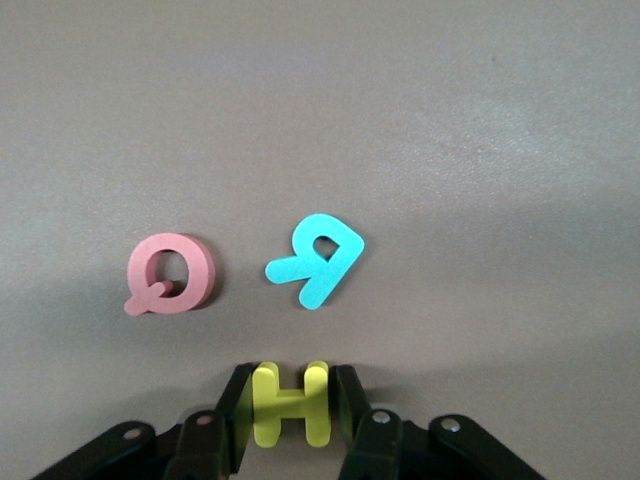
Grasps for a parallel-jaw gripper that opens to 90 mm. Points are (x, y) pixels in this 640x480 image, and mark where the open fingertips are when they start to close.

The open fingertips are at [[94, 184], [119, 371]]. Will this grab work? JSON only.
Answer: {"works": false, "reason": "misses"}

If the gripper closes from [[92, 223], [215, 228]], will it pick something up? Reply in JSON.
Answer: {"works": false, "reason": "slips"}

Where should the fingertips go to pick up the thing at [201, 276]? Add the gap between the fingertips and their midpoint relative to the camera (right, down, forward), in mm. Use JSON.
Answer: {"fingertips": [[109, 271], [244, 272]], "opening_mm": 55, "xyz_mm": [-58, 12, 155]}

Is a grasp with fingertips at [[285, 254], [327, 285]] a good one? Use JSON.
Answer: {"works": false, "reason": "too_narrow"}

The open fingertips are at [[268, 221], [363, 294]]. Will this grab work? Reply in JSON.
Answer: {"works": true}

